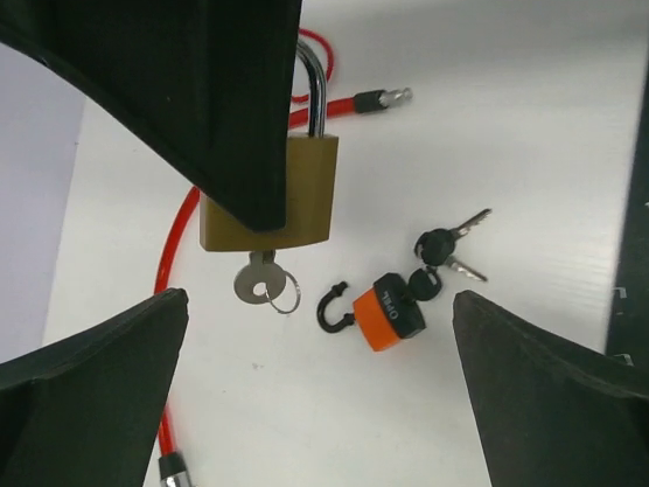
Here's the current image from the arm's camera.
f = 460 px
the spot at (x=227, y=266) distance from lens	45.2 centimetres
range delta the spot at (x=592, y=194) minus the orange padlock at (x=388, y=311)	-4.6 centimetres
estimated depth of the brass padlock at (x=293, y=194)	15.3 centimetres
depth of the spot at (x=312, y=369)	37.7 centimetres
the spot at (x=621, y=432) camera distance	6.5 centimetres
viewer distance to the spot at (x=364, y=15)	38.2 centimetres
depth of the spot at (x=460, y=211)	31.5 centimetres
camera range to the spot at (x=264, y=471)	39.7 centimetres
